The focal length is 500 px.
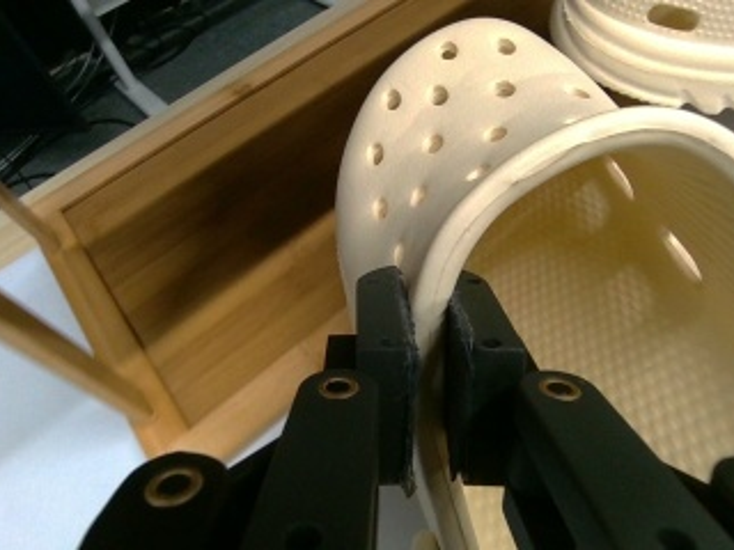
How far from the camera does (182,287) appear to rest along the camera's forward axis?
0.263 m

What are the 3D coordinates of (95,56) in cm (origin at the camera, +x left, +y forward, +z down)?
(97.9, 178.3, -79.0)

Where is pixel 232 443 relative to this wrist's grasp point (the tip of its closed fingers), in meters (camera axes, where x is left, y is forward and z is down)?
(0.067, 0.094, 0.064)

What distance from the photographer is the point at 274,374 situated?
0.221 meters

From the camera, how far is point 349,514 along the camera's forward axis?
0.165 feet

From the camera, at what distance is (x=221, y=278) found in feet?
0.859

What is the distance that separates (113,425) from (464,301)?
0.667 feet

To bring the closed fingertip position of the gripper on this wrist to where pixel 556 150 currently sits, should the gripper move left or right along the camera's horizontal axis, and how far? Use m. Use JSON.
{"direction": "right", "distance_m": 0.023}

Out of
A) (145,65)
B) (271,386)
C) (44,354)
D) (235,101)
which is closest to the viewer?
(44,354)

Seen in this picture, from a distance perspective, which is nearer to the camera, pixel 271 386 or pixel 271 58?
pixel 271 386

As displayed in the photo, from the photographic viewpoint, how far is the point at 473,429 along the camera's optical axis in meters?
0.079

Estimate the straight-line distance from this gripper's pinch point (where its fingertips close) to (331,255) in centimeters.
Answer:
15.0

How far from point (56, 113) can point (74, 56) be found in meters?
0.496

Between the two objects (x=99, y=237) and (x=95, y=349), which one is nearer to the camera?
(x=95, y=349)

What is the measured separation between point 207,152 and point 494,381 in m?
0.294

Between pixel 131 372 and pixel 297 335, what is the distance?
0.080m

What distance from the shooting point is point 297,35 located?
409 mm

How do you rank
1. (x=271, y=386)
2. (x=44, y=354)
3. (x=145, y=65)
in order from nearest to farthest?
(x=44, y=354), (x=271, y=386), (x=145, y=65)

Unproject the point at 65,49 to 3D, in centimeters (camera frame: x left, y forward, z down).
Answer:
(106.8, 175.2, -80.1)

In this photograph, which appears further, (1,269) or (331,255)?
(1,269)

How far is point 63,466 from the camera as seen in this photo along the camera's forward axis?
222 mm

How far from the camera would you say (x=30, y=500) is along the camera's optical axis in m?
0.216

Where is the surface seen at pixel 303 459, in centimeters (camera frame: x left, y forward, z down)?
(0.7, 5.8, 2.2)

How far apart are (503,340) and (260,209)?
0.752 ft

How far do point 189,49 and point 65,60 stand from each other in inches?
17.27

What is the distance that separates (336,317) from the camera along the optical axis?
23.2 centimetres

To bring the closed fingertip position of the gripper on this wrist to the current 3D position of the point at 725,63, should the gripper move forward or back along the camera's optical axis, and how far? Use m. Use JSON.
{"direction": "forward", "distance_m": 0.073}
